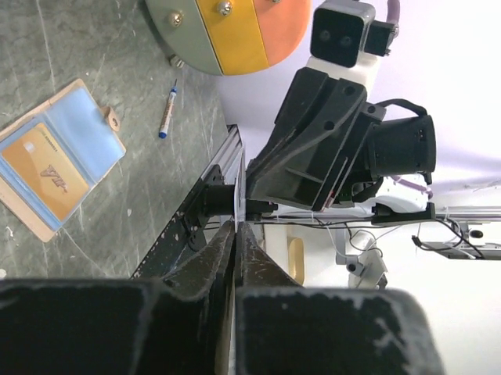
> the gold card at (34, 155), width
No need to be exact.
5 centimeters
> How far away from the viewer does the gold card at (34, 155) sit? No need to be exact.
29 centimeters
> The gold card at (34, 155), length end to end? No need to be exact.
9 centimeters
